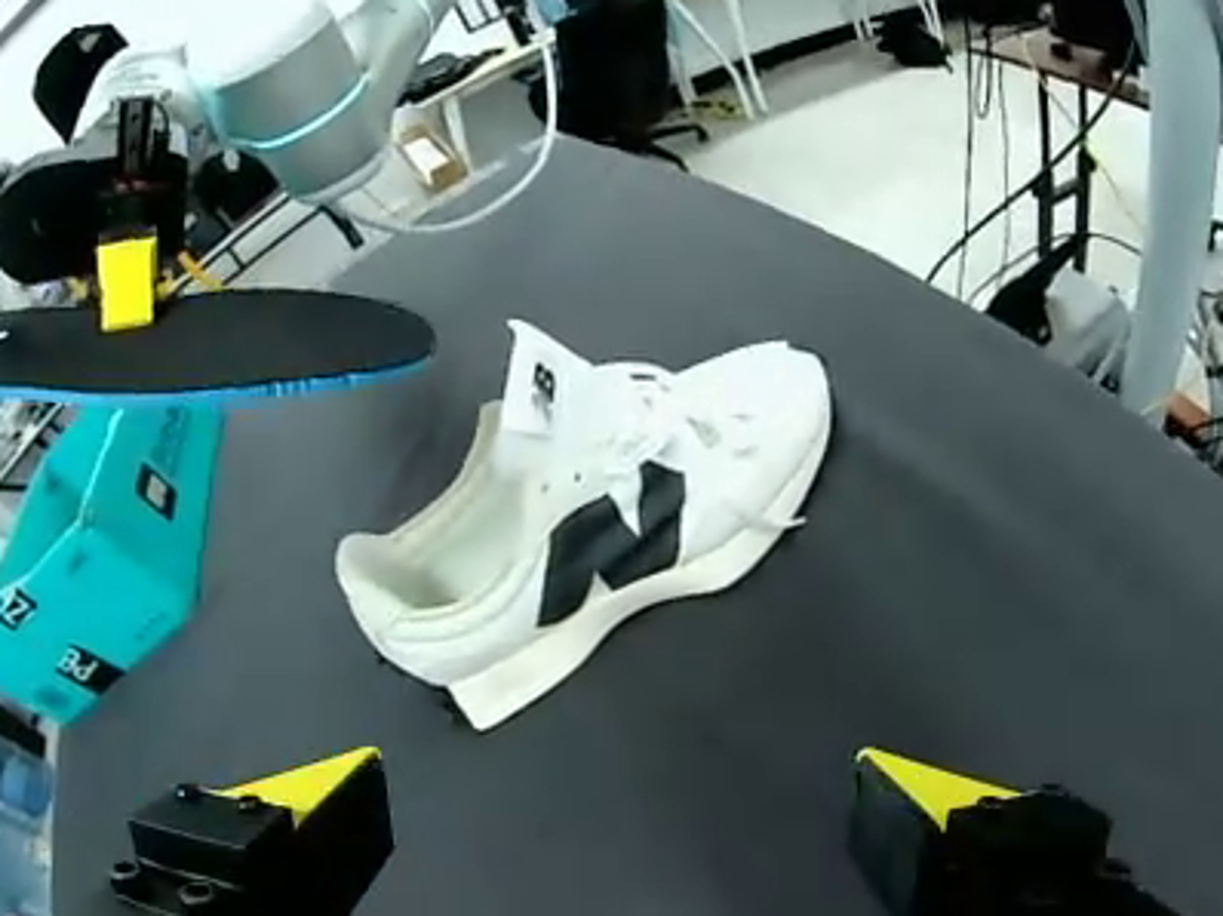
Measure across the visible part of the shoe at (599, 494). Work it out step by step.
Actual size ≈ 22.7 cm
Edge pixels: (448, 691), (702, 363)
Apparent size = √((702 - 448)² + (691 - 363)²) = 415 px
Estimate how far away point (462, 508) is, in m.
0.33
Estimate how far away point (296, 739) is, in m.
0.39
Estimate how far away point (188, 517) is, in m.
0.60
